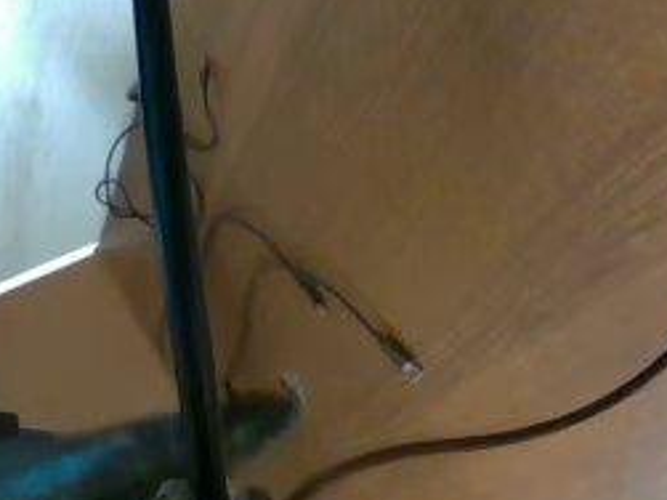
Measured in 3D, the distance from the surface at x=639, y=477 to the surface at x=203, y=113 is 0.474 metres.
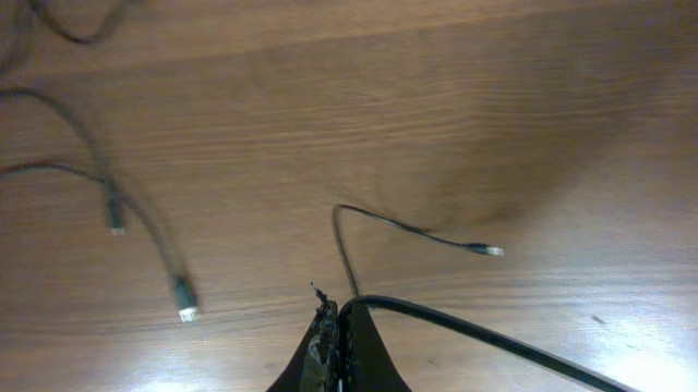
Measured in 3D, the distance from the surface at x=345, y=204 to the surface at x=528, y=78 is 0.204 metres.
